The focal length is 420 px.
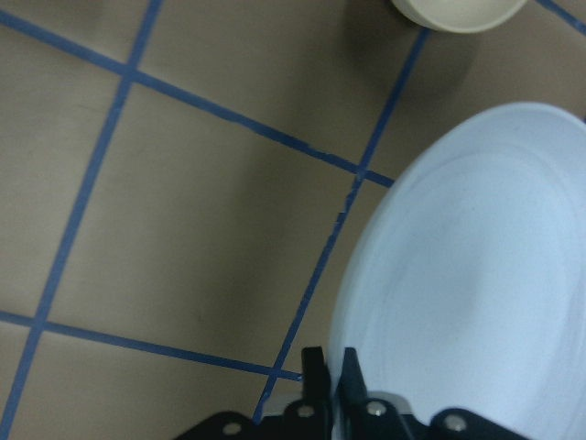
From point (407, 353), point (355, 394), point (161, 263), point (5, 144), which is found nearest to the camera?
point (355, 394)

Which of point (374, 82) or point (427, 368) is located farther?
point (374, 82)

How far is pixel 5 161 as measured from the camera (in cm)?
35.5

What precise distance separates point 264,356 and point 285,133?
0.790ft

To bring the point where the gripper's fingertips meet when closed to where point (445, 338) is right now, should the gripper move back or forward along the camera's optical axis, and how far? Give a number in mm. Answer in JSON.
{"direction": "forward", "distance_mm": 52}

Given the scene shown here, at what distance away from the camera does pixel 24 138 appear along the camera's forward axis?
13.93 inches

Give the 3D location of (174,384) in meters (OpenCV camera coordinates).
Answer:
(-0.127, 0.171, 0.446)

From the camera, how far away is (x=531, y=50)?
0.459 m

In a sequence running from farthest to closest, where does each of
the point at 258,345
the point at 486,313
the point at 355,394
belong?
the point at 258,345
the point at 486,313
the point at 355,394

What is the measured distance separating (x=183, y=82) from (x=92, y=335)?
0.254 metres

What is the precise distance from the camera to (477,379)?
0.218 metres

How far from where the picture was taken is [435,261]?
8.60 inches

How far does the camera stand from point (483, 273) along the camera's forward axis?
225mm

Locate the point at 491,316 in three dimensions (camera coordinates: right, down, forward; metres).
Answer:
(0.106, 0.051, 0.229)

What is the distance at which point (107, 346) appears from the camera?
41.8cm

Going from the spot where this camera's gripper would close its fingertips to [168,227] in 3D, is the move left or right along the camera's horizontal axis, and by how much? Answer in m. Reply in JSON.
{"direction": "left", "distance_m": 0.133}

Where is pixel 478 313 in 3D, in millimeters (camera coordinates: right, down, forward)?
(96, 49, 224)

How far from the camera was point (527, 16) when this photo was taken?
1.465 ft

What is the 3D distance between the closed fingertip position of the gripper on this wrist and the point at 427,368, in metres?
0.071

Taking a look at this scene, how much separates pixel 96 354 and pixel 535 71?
0.548 metres

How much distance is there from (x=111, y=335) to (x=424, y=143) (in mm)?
374

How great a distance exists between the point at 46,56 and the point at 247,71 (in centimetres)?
16.5

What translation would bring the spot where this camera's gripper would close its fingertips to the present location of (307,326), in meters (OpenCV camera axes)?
(0.001, 0.059, 0.311)

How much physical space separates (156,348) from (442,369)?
31.2cm

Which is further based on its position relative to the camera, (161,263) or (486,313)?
(161,263)

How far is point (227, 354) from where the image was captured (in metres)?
0.454

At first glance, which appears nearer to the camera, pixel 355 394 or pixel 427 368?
pixel 355 394
